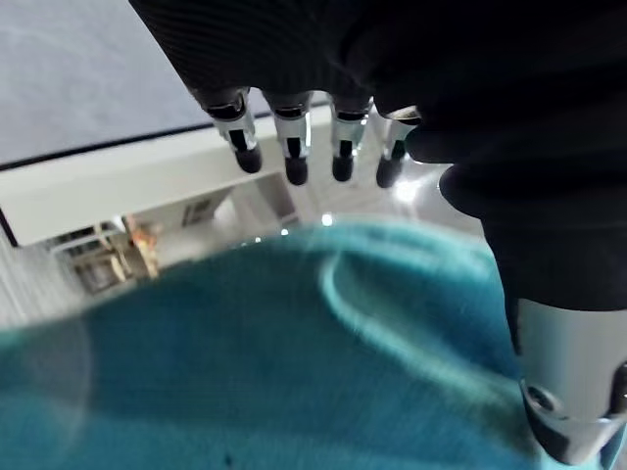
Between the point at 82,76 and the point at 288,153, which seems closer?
the point at 288,153

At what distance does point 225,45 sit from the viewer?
2.74 inches

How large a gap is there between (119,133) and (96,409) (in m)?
0.372

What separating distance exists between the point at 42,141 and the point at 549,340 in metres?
0.467

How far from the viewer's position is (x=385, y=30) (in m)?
0.056

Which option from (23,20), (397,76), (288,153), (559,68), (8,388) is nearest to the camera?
(559,68)

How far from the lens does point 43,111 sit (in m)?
0.330

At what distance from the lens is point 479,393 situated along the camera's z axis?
118 mm

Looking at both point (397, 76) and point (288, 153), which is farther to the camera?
point (288, 153)

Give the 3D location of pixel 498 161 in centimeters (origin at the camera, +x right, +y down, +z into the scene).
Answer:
(3.3, -1.6, 5.6)

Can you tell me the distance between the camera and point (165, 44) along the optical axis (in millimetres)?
75

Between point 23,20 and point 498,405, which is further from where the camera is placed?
point 23,20

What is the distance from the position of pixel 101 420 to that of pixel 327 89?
0.126 meters

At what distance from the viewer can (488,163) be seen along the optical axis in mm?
57

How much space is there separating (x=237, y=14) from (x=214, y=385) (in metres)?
0.116

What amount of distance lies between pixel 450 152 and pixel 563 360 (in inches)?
2.49

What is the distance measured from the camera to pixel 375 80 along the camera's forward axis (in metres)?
0.069

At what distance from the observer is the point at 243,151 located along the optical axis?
15.6 cm

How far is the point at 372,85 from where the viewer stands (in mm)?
73

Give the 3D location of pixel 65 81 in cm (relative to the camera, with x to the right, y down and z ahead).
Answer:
(-29.6, -18.9, 34.1)

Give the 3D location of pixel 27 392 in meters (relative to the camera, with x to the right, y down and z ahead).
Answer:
(-0.094, 0.048, 0.094)

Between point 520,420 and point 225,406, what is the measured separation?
110 millimetres

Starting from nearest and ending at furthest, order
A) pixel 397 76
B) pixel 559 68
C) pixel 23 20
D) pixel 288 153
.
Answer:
1. pixel 559 68
2. pixel 397 76
3. pixel 288 153
4. pixel 23 20
